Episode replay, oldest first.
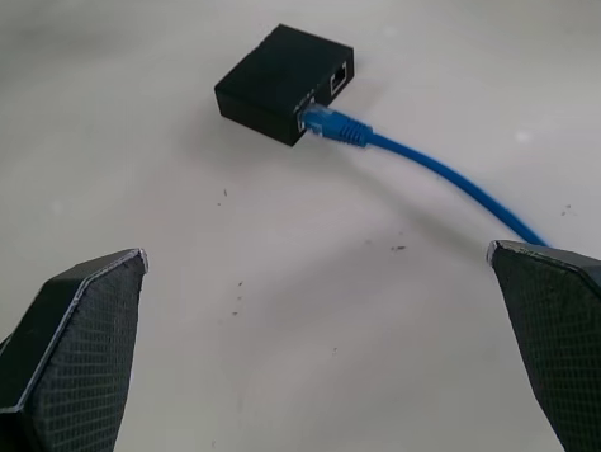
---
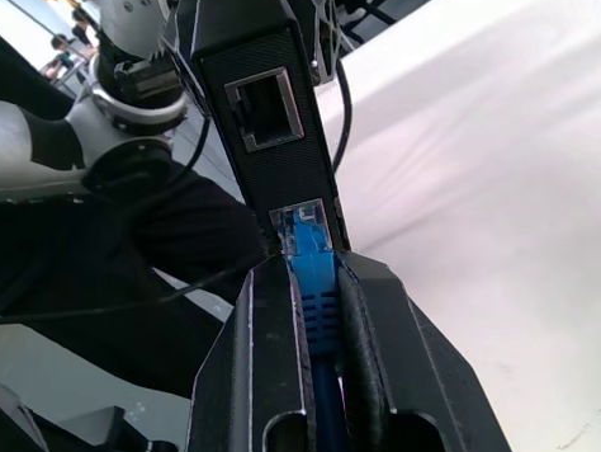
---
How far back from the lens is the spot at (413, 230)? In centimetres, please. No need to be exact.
32 cm.
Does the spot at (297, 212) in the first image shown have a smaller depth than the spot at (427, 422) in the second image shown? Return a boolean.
False
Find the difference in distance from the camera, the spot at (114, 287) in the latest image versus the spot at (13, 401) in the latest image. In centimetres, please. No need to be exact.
47 cm.
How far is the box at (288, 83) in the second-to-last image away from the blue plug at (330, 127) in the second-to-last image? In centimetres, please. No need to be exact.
3 cm.
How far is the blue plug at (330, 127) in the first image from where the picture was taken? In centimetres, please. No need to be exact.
23 cm.
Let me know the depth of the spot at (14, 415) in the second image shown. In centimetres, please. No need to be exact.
24 cm.
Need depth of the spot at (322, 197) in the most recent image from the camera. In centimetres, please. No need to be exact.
11 cm.
